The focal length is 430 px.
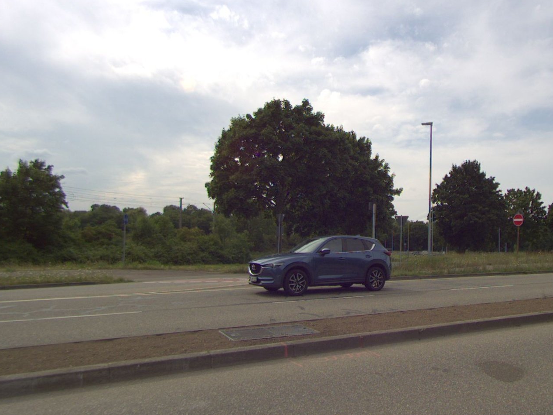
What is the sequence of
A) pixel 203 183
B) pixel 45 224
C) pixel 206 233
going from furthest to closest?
pixel 206 233
pixel 45 224
pixel 203 183

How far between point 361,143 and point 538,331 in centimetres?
3442

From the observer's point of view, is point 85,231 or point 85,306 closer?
point 85,306

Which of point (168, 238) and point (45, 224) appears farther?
point (168, 238)

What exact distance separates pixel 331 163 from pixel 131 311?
20093 mm

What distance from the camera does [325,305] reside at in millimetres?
9429

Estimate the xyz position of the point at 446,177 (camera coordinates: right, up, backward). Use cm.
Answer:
(2682, 461, -6579)

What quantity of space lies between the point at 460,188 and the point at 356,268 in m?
57.5

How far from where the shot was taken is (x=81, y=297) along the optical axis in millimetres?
11724

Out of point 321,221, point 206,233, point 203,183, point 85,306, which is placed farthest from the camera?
point 206,233

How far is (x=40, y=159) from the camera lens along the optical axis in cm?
5460

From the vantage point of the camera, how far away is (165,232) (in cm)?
7141

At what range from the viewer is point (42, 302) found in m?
11.0

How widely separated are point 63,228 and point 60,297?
48.7m

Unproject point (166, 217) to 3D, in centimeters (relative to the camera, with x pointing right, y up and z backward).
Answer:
(-1804, -171, -7382)

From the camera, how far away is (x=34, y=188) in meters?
49.8

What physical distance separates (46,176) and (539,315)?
179 ft

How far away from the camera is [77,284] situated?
56.8ft

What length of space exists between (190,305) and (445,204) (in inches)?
2371

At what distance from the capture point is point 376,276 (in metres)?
12.9

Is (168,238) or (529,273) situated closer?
(529,273)

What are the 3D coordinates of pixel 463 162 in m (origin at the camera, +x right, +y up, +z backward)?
(29.01, 6.72, -64.33)

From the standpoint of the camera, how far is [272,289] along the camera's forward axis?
1280cm
